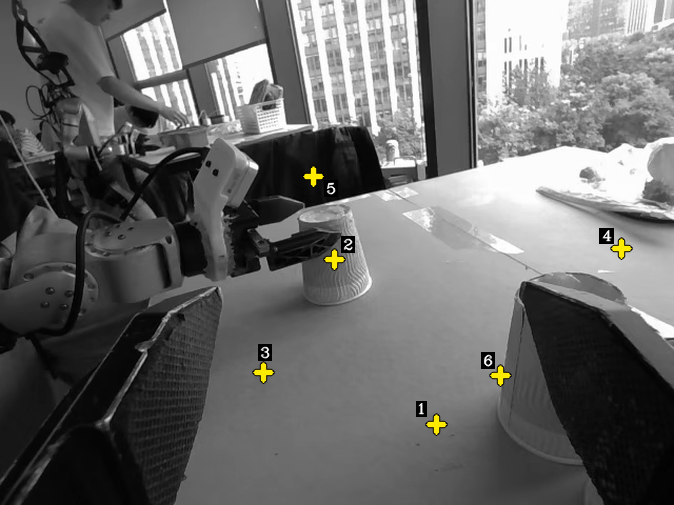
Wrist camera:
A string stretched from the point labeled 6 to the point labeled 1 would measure 0.064 m.
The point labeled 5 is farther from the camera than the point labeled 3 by 0.801 m.
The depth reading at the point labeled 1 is 0.264 m.
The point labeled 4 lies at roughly 0.427 m from the camera.
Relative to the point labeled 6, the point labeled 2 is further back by 0.113 m.
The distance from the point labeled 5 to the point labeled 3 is 0.856 m.
